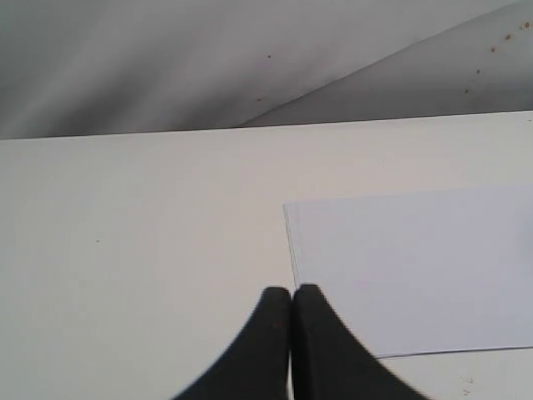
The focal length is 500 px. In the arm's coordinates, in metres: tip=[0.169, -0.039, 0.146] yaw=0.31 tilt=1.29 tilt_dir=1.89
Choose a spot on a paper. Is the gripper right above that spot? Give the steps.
Paper: at (450, 272)
Where the gripper would land: below the image
Gap right in the image ≈ 0.142 m
Gap up in the image ≈ 0.249 m
Image right, in the arm's axes = (cos(yaw), sin(yaw)) = (cos(0.31), sin(0.31)) = (0.952, 0.305)
Image up, in the arm's axes = (-sin(yaw), cos(yaw)) = (-0.305, 0.952)
Move = gap right × image right + gap up × image up = 0.142 × (0.952, 0.305) + 0.249 × (-0.305, 0.952) = (0.059, 0.280) m
Goal = tip + move = (0.169, -0.039) + (0.059, 0.280) = (0.228, 0.241) m
Distance to move = √(0.059² + 0.280²) = 0.286 m
Lined up (within 0.02 m)? 0.286 ≥ 0.02, so no
